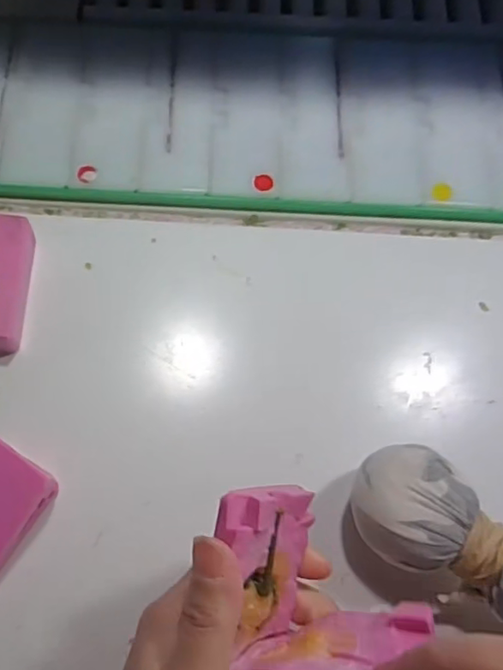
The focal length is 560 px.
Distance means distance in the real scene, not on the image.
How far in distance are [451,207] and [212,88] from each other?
0.149m

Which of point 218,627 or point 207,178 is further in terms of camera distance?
point 207,178

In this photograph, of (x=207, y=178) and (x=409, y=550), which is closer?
(x=409, y=550)

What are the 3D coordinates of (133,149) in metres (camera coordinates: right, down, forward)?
(-0.068, -0.100, 0.322)

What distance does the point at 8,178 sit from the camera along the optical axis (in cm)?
30.6

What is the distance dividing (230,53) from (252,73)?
0.019 m

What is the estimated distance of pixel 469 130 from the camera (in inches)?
14.09

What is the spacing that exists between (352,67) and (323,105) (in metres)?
0.033

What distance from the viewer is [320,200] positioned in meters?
0.328

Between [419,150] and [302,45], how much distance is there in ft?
0.312

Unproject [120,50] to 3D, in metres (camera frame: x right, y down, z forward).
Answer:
(-0.081, -0.164, 0.351)

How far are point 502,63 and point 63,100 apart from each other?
9.98 inches

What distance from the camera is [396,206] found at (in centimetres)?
33.2

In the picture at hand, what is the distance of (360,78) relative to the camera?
364 millimetres

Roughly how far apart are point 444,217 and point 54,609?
287 mm

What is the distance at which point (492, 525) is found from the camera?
23.7 cm

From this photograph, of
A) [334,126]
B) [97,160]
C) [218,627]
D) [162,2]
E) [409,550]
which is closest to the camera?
[218,627]

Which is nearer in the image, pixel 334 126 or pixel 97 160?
pixel 97 160

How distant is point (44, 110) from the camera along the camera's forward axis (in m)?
0.325

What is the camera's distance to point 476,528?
236 millimetres

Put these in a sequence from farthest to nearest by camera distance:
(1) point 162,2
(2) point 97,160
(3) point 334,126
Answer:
(1) point 162,2
(3) point 334,126
(2) point 97,160

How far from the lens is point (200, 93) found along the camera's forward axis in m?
0.344

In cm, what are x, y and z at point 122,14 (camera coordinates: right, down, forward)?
(-8.3, -19.4, 37.3)
